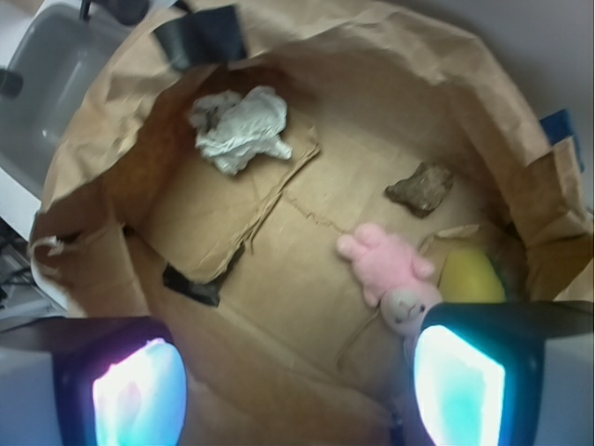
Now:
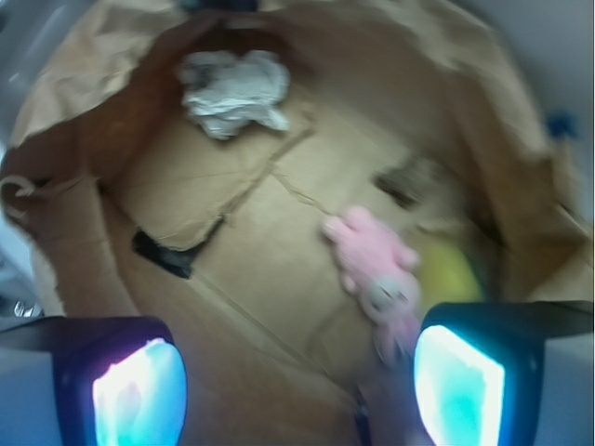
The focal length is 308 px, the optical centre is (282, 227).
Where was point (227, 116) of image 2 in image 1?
[234, 153]
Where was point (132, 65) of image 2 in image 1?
[139, 125]
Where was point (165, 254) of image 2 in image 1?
[194, 285]
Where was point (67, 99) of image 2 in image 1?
[86, 163]
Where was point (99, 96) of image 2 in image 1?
[114, 156]
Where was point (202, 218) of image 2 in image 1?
[222, 249]
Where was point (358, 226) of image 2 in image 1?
[372, 243]
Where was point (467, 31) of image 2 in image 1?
[451, 43]
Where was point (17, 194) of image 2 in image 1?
[49, 254]
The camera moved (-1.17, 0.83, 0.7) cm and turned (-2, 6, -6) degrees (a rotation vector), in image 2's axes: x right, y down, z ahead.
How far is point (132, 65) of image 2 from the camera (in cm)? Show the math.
Same point in image 1: (139, 125)
Lens distortion: too large to triangulate
Depth by eye ≈ 12.6 cm
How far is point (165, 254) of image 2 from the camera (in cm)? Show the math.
Same point in image 1: (194, 285)
Lens distortion: small
Corrected for the turn = (194, 285) rotated by (2, -6, 6) degrees = (153, 264)
Parallax in x = 153 - 165 = -12 px
Pixels from centre = 153 - 282 = -129 px
Depth = (focal length * move right - pixels from centre * move ahead) / parallax = (308 * (-1.17) - (-129) * 0.7) / (-12) = (-360.36 - (-90.3)) / (-12) = -270.06 / (-12) = 22.5 cm
